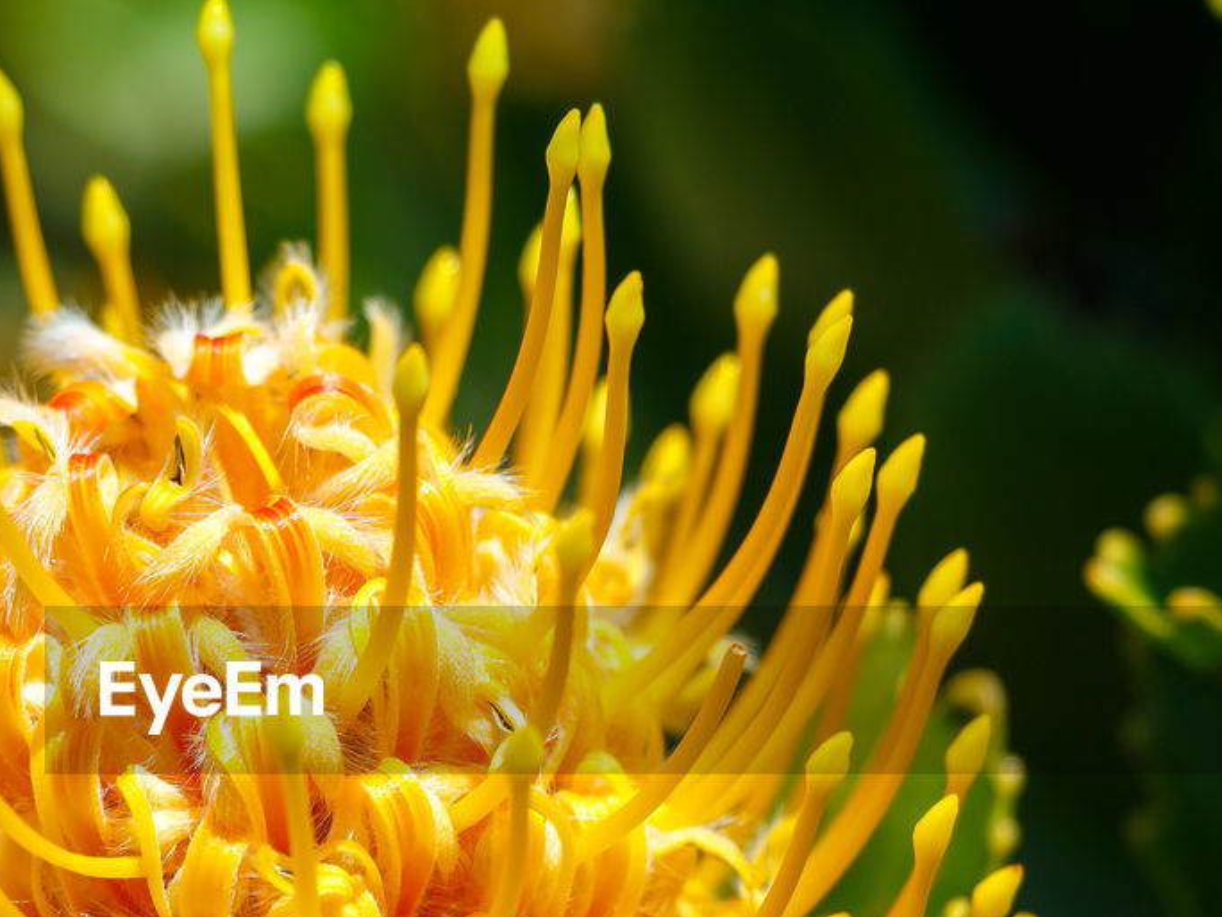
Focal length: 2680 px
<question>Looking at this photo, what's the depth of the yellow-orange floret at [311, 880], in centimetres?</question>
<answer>15.7 centimetres</answer>
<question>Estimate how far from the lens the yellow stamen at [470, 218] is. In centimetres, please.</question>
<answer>18.9 centimetres</answer>
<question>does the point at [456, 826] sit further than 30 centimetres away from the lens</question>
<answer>no</answer>
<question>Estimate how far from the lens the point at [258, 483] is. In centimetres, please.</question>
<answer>17.6 centimetres</answer>
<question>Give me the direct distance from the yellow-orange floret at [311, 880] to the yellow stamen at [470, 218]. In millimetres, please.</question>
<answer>56 millimetres</answer>
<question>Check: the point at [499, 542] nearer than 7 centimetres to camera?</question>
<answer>no</answer>
